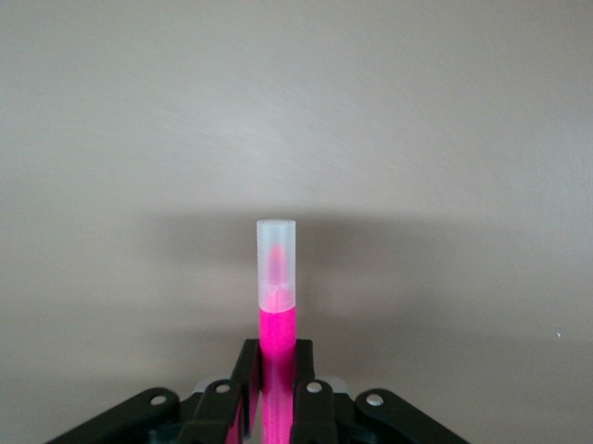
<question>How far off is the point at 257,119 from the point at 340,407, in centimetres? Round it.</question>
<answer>15 centimetres</answer>
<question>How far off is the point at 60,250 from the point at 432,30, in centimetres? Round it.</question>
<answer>25 centimetres</answer>
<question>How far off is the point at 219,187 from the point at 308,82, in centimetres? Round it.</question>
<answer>8 centimetres</answer>
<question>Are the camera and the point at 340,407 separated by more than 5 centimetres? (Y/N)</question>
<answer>Y</answer>
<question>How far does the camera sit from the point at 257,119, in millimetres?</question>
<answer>202 millimetres</answer>
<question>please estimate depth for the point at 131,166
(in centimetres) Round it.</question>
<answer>20 centimetres</answer>
